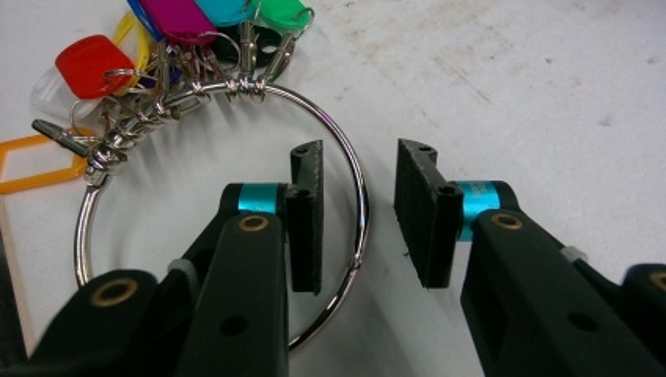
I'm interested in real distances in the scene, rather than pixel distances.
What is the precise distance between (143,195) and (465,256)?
0.11m

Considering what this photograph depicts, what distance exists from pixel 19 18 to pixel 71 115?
0.09 m

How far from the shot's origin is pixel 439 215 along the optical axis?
2.90 inches

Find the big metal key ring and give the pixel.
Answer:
[344,168]

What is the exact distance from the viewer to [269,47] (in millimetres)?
140

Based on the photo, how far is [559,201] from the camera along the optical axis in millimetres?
109

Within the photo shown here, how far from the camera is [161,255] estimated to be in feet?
0.35

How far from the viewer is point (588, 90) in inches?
4.98

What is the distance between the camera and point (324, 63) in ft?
0.45

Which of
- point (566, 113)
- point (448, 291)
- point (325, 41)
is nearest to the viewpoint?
point (448, 291)

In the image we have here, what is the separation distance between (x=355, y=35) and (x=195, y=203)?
0.09 m

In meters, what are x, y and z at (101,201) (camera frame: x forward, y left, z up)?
(0.116, 0.079, -0.005)

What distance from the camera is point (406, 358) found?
9.2 cm

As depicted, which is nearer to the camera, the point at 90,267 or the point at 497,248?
the point at 497,248

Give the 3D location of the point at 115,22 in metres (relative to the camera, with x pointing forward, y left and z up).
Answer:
(0.154, 0.099, 0.075)

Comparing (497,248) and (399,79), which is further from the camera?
(399,79)

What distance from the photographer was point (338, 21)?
148 mm

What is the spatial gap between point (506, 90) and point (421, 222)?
79 mm
